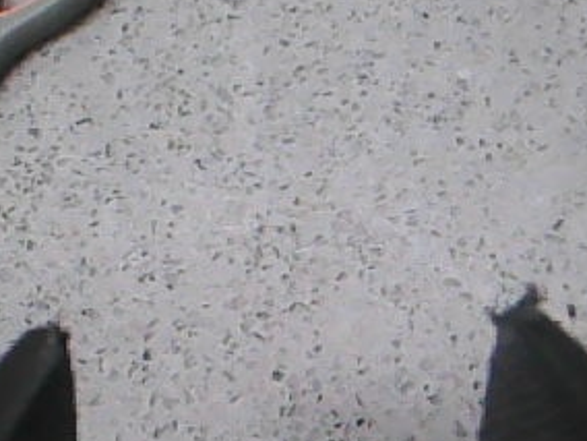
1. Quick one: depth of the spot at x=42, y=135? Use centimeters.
26.4 cm
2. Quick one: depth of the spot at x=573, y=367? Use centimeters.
10.0 cm
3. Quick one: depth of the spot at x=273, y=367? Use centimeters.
23.2 cm
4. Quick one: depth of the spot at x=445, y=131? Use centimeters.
25.4 cm
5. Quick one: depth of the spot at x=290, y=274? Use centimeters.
24.1 cm
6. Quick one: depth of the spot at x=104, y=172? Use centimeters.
25.7 cm
